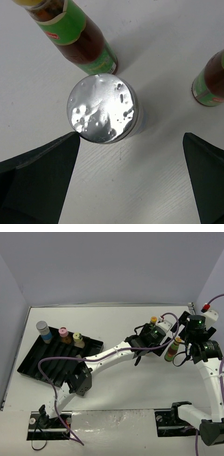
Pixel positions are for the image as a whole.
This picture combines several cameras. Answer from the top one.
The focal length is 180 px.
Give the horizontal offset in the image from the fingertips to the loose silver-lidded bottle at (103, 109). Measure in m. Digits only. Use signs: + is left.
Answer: +0.022
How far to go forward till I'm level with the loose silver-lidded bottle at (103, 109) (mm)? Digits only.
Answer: 13
